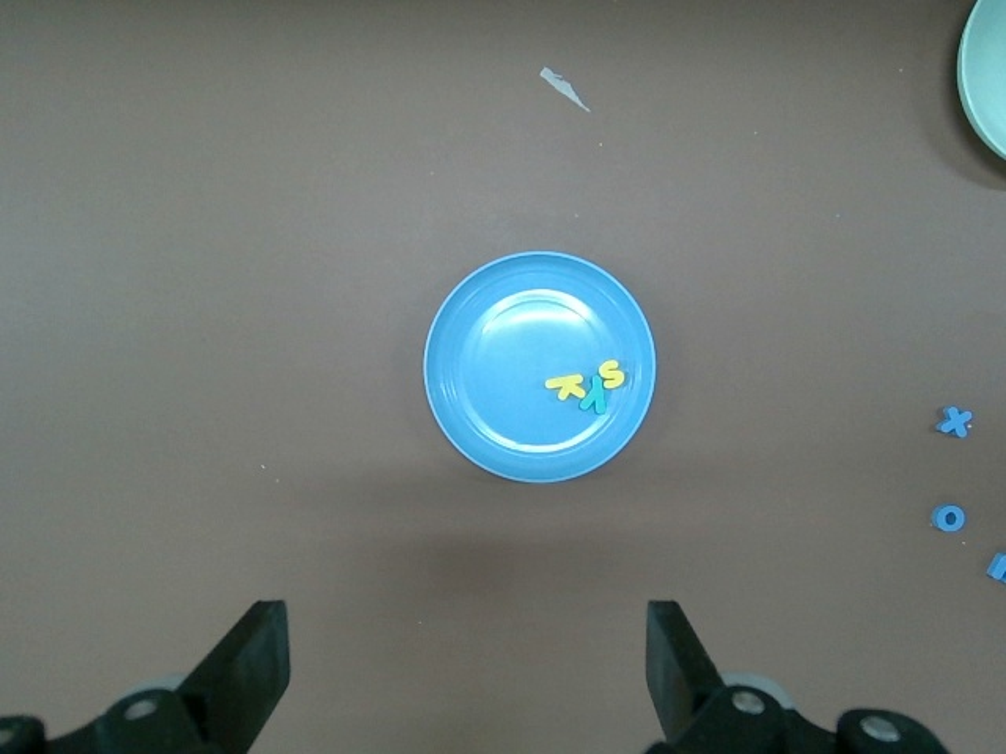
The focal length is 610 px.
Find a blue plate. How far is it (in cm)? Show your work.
Pixel: (503, 417)
Endpoints: (423, 367), (656, 367)
Size in the image = 656 − 423 = 233 px
Real size ≈ 19.9 cm
Distance = focal length × real size ÷ size in the image = 610 × 19.9 ÷ 233 = 52.1 cm
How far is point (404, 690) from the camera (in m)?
0.562
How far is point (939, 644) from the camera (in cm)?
56.1
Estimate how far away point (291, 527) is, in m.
0.552
